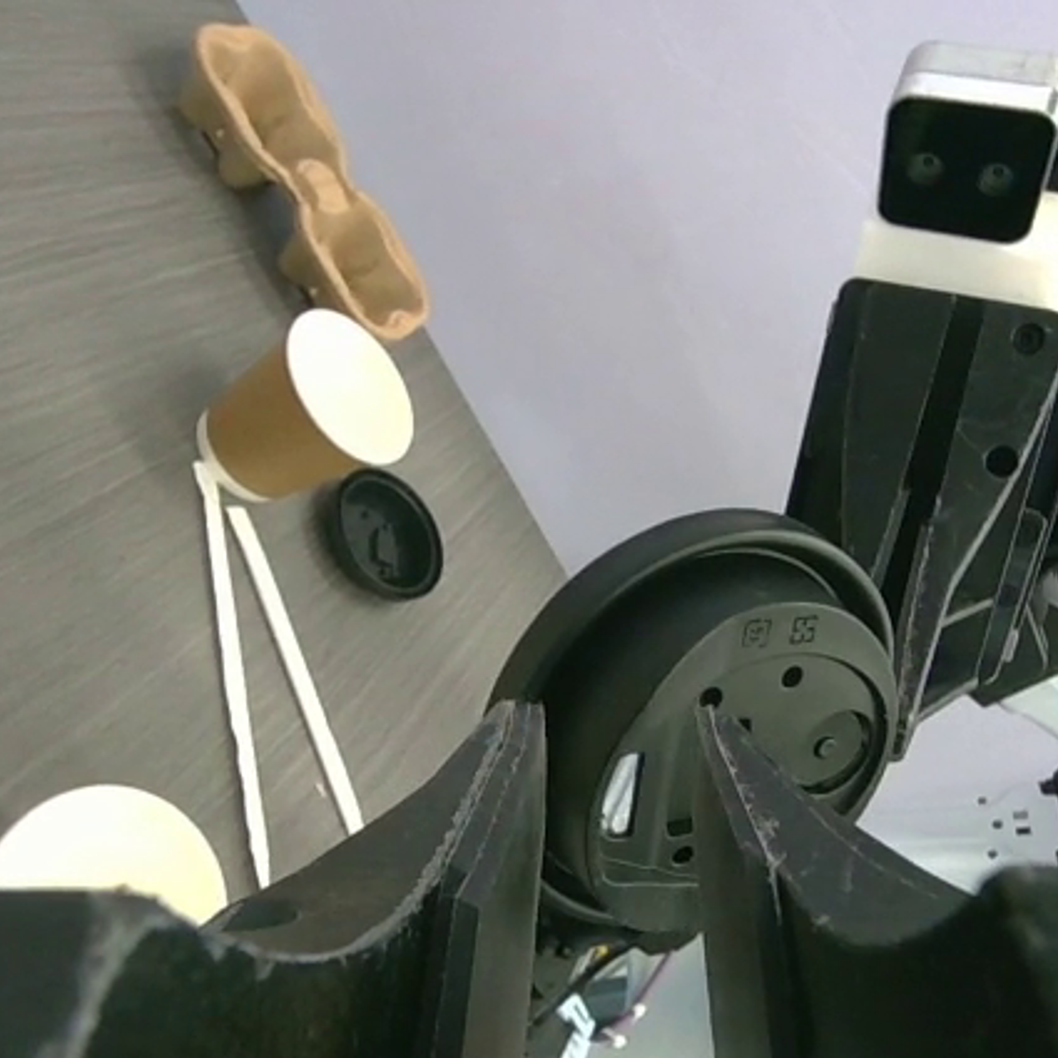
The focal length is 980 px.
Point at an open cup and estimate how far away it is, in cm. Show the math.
Location: (100, 860)
Edge pixels: (8, 831), (218, 862)
Apparent size = sqrt((218 - 8)**2 + (862 - 831)**2) = 212 px
Actual size ~ 7.3 cm
Depth = focal length * actual size / apparent size = 980 * 7.3 / 212 = 33.7 cm
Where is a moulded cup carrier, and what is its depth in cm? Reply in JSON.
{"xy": [299, 175], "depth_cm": 62.8}
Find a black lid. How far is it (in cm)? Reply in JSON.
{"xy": [775, 680], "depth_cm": 17.2}
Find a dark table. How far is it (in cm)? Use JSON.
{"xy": [38, 200], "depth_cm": 49.8}
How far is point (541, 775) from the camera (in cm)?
13.1
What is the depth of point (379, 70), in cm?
74.6
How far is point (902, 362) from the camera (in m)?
0.25
